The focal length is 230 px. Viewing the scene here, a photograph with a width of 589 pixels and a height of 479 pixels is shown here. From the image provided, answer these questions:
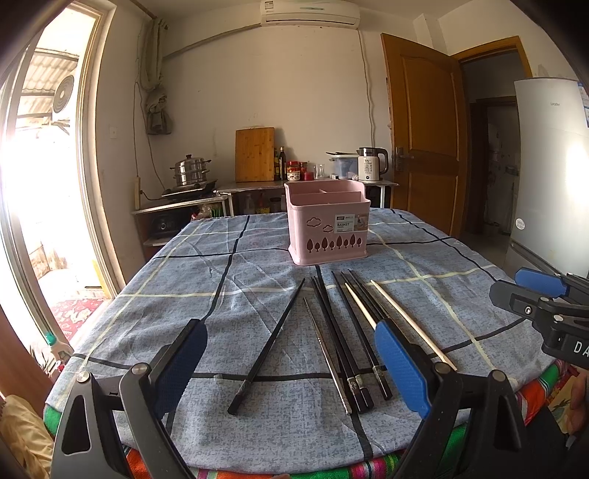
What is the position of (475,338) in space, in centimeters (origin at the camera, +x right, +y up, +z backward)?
(22.5, -9.9, -19.8)

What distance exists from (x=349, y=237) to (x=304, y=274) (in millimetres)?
114

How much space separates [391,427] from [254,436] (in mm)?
112

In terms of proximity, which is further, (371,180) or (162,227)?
(162,227)

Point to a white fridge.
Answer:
(553, 165)

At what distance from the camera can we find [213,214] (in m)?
1.428

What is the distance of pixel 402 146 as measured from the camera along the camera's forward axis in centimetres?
133.0

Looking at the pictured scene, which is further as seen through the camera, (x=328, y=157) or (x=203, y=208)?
(x=328, y=157)

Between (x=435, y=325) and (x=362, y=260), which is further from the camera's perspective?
(x=362, y=260)

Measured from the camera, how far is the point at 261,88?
4.708 ft

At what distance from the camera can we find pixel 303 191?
0.443 m

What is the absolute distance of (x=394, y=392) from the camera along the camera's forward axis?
0.167 meters

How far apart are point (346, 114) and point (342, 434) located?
1.957 m

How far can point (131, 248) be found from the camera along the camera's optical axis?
130.2cm

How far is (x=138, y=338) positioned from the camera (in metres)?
0.233

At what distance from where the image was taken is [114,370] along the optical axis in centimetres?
18.1

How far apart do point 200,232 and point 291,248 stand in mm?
309

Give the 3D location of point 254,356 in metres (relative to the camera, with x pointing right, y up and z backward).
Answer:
(-0.039, -0.104, -0.222)

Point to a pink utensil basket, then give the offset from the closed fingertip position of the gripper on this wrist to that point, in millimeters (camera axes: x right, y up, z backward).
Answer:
(328, 221), offset (63, 98, -257)
